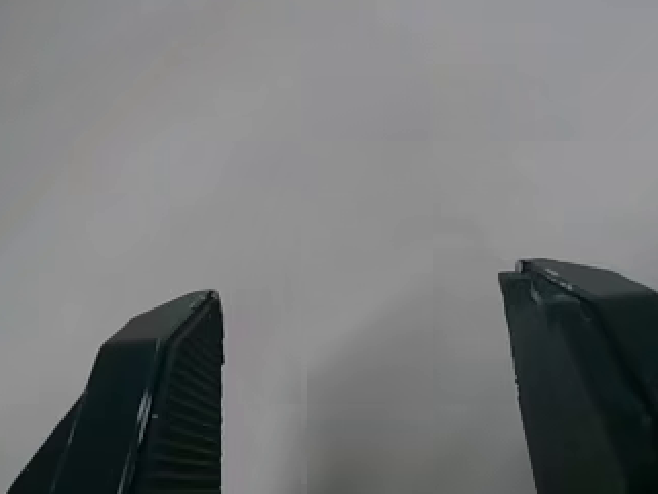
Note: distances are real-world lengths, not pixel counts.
**How far does the spot at (568,275) sit from the spot at (611,355)? Use a full sentence.**
The straight-line distance between the spot at (611,355) and the spot at (568,275) is 1.6 cm.

**So how far away from us is the spot at (173,374) in this picture? Use a full sentence.**
The camera sees the spot at (173,374) at a depth of 7.4 cm.

**how far away is the spot at (181,374) from the camera in this shot
Use a full sentence.**
The distance between the lens and the spot at (181,374) is 7.7 cm.

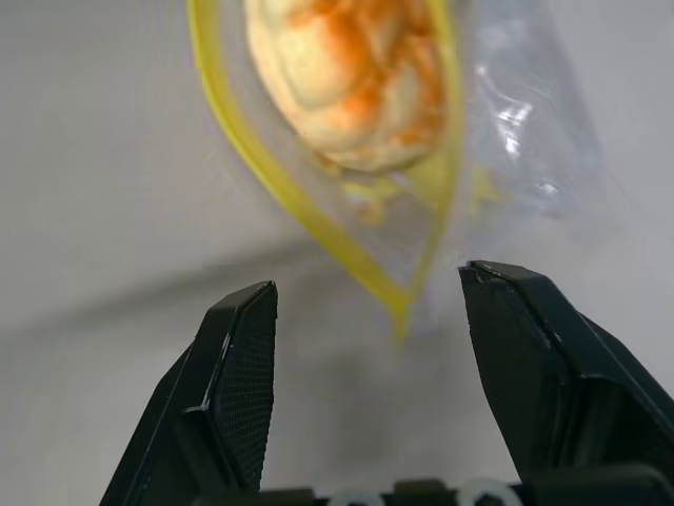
**How far does the spot at (373,207) sit from the spot at (228,157)? Use a full sentence.**
The straight-line distance between the spot at (228,157) and the spot at (373,207) is 5.2 cm.

**So how far away from us is the spot at (480,266) in this picture? Use a full sentence.**
The camera sees the spot at (480,266) at a depth of 8.9 cm.

**how far away is the spot at (228,157) from the camera in this shot
Use a full sentence.**
The distance between the lens and the spot at (228,157) is 13.9 cm.

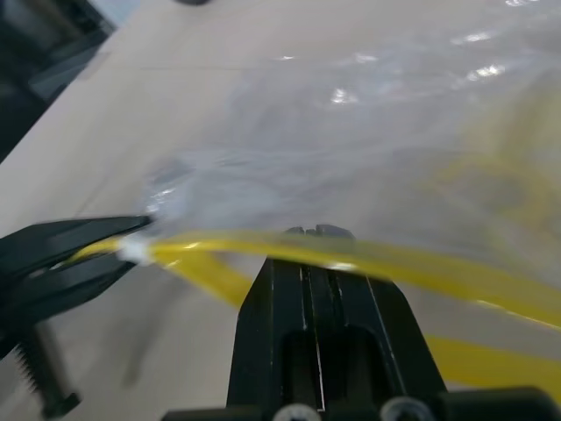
**How far does the spot at (129,374) sit from the spot at (81,292)? Use a full sentence.**
The straight-line distance between the spot at (81,292) and the spot at (129,374) is 5.7 cm.

**So how far away from us is the spot at (88,207) in this picture? Use a full sentence.**
The camera sees the spot at (88,207) at a depth of 30.0 cm.

**how far away is the spot at (81,292) from the camera in this shot
Use a full sentence.**
The distance between the lens and the spot at (81,292) is 14.3 cm.

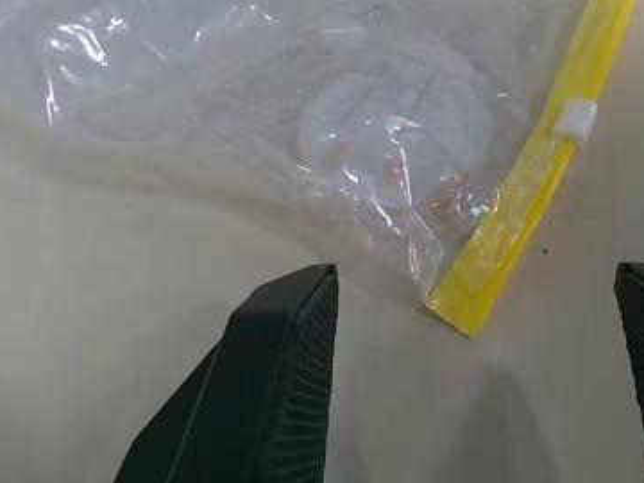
**How far does the spot at (281,224) sit from the spot at (342,192)? Use a full sentence.**
The straight-line distance between the spot at (342,192) and the spot at (281,224) is 1.2 cm.

**So how far away from us is the spot at (469,278) in this picture? Use a full sentence.**
The camera sees the spot at (469,278) at a depth of 11.6 cm.

**how far away is the spot at (240,415) from the camera in this shot
Use a full sentence.**
The distance between the lens and the spot at (240,415) is 6.7 cm.

